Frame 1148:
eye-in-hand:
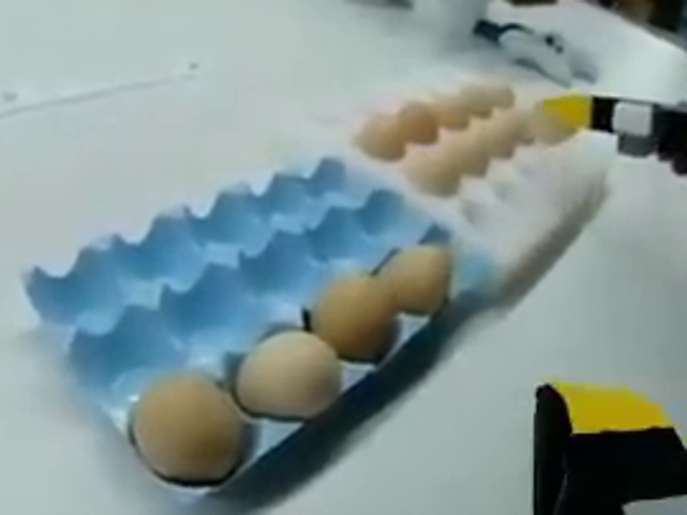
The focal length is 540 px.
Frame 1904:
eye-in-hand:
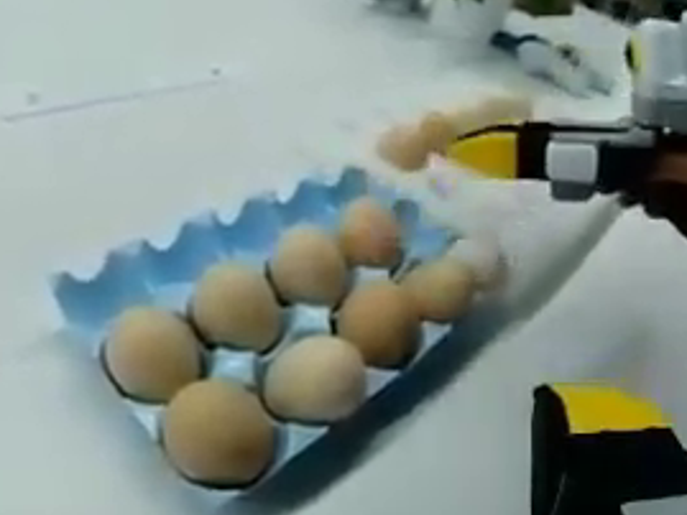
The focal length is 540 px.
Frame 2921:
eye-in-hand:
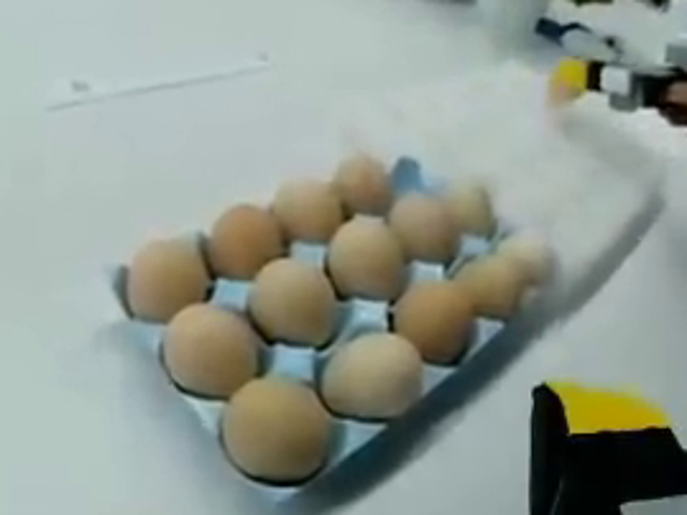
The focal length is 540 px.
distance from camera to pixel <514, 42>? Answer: 30.5 inches
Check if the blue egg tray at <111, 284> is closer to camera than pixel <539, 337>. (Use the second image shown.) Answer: yes
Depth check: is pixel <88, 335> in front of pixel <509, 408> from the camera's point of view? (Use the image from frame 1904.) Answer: yes
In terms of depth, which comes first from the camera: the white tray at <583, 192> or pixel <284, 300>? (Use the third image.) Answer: pixel <284, 300>
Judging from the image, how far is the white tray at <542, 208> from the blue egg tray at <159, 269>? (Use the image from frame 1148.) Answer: 11.5 inches
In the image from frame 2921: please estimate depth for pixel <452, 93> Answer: 22.5 inches
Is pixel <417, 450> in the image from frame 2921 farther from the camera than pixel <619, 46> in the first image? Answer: no
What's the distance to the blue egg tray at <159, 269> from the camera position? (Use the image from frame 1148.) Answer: 11.2 inches
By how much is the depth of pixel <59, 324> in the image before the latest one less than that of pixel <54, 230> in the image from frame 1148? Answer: 1.8 inches
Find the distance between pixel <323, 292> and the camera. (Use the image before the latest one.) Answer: 10.8 inches
